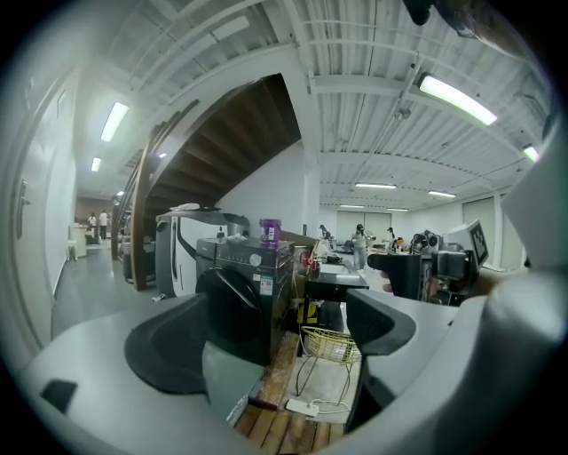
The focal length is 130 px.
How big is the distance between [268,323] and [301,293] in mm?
584

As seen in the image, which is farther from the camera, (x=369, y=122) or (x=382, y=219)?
(x=382, y=219)

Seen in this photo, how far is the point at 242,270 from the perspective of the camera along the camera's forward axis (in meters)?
0.69

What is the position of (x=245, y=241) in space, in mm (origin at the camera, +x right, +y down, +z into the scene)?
(-255, 93, 953)

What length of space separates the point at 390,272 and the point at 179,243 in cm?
133.9

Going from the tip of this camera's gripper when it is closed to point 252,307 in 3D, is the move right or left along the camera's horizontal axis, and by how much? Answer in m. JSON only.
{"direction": "left", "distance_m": 0.152}

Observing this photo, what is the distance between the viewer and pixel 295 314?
1.15m

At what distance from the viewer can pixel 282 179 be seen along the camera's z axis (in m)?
2.13

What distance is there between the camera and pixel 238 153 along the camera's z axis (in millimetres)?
1764

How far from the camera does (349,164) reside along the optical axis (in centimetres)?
285.4

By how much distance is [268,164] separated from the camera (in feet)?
7.12

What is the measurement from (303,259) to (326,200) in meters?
4.18

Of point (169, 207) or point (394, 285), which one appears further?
point (169, 207)

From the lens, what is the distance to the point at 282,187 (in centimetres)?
212.5

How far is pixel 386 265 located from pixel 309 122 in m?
1.95

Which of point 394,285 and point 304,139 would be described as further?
point 304,139

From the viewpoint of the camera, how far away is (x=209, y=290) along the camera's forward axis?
72.5 cm

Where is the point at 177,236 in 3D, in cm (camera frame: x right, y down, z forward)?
(-90.6, 7.3, 100.4)

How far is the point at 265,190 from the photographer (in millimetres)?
2171

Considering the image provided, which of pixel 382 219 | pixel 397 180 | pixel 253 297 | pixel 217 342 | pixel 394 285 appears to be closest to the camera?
pixel 394 285

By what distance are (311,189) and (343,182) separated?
78.91 inches

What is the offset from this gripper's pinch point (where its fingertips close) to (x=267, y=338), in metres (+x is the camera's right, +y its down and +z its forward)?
(-0.081, 0.571, 0.526)

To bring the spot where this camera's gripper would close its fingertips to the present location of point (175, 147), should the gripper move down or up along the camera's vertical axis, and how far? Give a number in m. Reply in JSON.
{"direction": "up", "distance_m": 0.984}

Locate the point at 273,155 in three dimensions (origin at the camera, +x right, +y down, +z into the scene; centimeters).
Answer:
(-11.6, -126.7, 213.9)

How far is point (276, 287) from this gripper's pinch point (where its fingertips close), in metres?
0.62

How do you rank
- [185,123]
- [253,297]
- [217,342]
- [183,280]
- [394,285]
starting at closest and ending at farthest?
[394,285]
[253,297]
[217,342]
[183,280]
[185,123]

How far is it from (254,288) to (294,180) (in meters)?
1.83
